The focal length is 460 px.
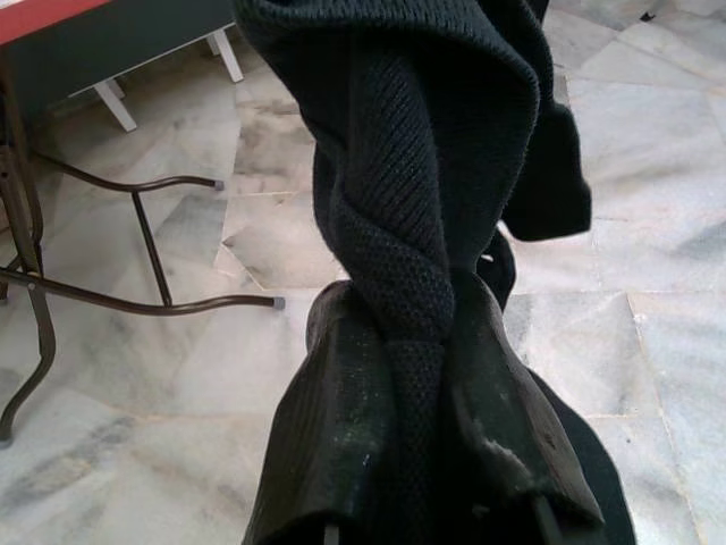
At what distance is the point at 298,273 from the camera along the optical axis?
106.3cm

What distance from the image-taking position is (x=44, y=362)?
2.834 ft

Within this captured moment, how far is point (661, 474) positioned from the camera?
0.728m

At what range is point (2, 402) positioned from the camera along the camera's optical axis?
1009 millimetres

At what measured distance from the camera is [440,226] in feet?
0.225

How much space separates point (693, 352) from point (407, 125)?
0.966m

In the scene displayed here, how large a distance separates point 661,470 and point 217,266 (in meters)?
0.980

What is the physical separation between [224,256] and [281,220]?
0.168 meters

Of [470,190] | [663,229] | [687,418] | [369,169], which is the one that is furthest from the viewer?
[663,229]

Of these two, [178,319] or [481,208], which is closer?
[481,208]

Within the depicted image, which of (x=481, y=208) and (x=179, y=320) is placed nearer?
(x=481, y=208)

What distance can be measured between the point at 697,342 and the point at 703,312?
66mm

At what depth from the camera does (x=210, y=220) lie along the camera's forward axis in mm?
1217

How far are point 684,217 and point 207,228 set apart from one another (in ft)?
3.671

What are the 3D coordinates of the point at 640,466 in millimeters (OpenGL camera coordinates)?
(441, -311, -739)

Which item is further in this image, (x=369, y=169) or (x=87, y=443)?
(x=87, y=443)

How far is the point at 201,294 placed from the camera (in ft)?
3.534

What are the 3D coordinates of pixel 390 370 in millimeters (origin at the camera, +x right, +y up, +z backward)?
(3, -13, -63)

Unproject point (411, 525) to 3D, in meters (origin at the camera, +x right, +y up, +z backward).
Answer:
(0.006, -0.033, -0.061)

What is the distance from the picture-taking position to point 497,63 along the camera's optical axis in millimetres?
69

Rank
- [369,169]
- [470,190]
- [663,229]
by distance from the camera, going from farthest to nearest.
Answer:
[663,229]
[470,190]
[369,169]

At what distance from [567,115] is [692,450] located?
0.841m

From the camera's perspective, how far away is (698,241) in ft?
3.073
